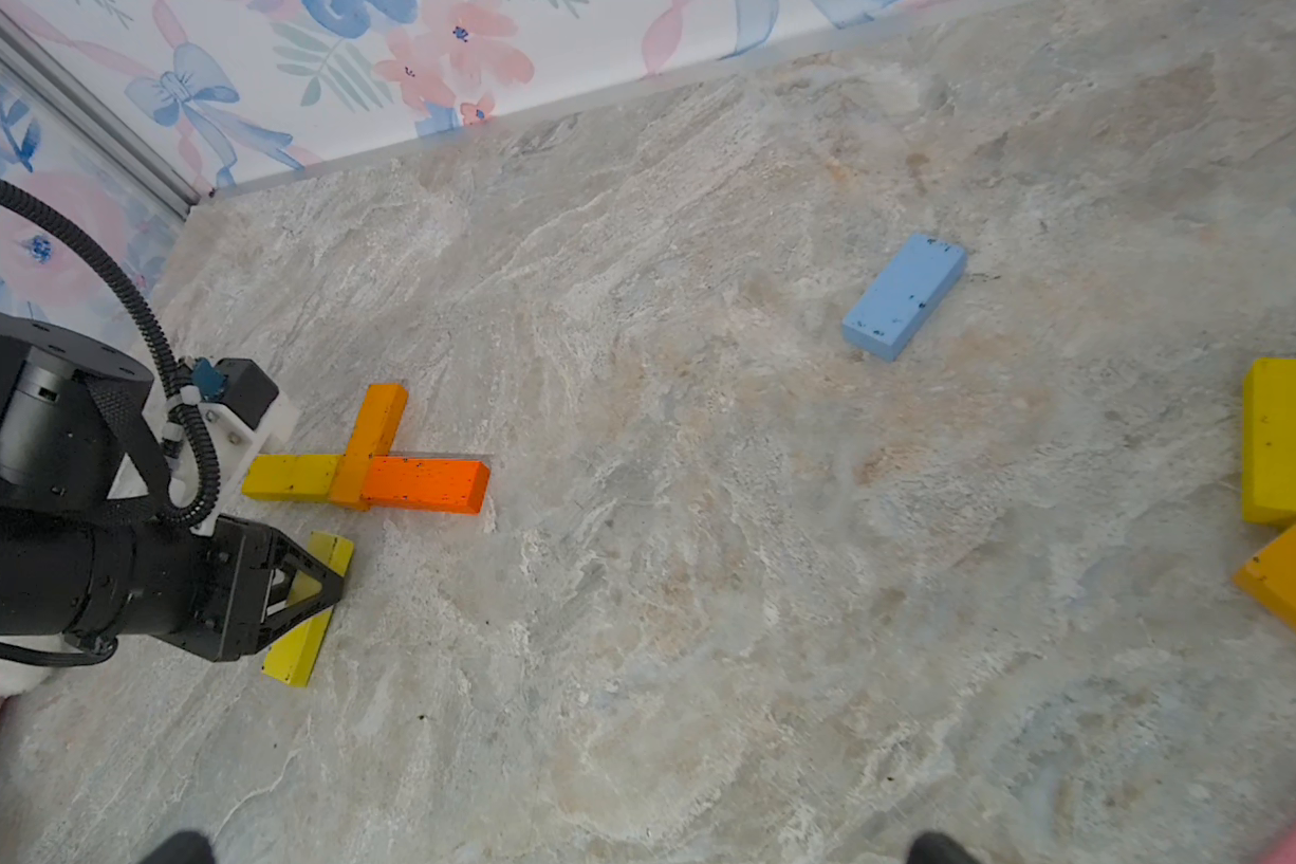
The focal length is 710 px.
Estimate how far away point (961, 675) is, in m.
0.298
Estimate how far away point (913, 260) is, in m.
0.370
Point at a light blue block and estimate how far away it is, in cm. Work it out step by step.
Position in the image: (930, 262)
Edge pixels: (862, 348), (945, 243)
Size in pixels = sqrt((945 - 862)**2 + (348 - 243)**2) = 134 px
Actual size ~ 6.7 cm
Depth = focal length * actual size / size in pixels = 710 * 6.7 / 134 = 35.5 cm
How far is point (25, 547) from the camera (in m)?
0.296
